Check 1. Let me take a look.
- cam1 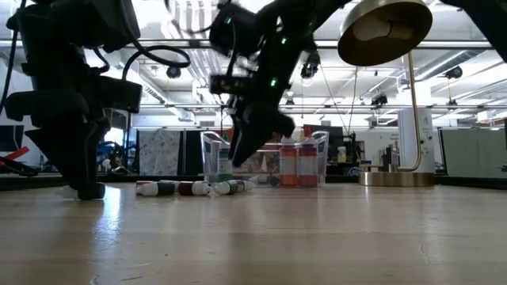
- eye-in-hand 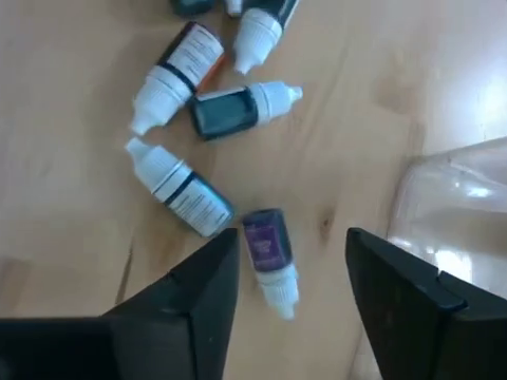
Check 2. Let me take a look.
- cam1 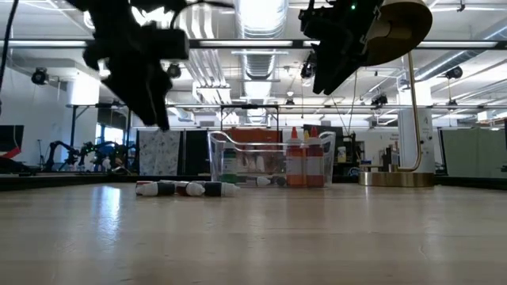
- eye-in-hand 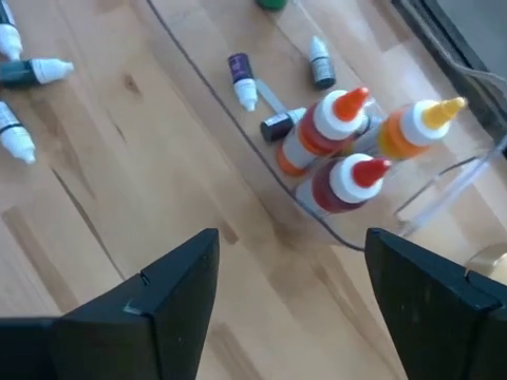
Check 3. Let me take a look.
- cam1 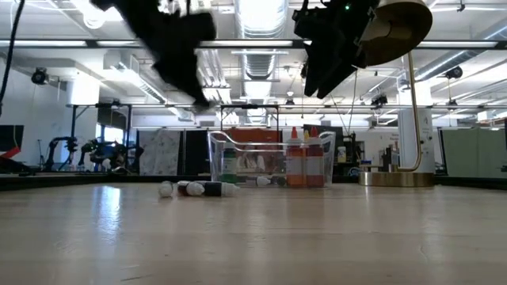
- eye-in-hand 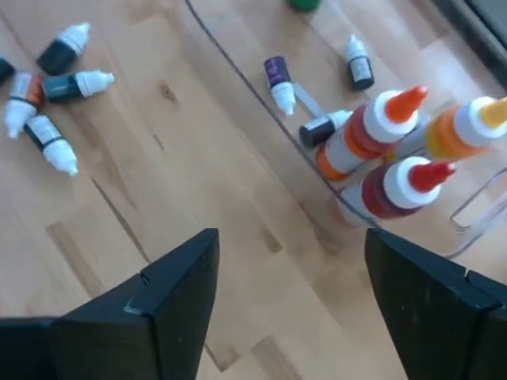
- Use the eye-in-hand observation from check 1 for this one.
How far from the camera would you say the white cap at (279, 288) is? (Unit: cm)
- Looks like 14 cm.
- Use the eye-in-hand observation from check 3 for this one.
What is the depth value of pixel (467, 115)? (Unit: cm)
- 20 cm.
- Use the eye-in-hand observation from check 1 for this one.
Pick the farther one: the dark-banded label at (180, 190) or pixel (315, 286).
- Pixel (315, 286) is deeper.
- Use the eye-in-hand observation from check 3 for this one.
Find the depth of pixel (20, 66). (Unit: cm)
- 27 cm, roughly.
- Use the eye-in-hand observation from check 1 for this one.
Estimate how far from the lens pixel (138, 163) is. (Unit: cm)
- Approximately 13 cm.
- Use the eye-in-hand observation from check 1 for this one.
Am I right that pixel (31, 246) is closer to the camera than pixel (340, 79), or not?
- Yes
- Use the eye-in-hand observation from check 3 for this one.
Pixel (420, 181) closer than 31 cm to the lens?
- Yes
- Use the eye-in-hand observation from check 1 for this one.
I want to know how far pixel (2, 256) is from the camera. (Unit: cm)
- The depth is 13 cm.
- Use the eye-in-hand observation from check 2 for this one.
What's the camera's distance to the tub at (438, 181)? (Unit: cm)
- It's about 32 cm away.
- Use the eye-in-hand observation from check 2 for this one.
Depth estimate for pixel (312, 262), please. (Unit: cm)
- 28 cm, roughly.
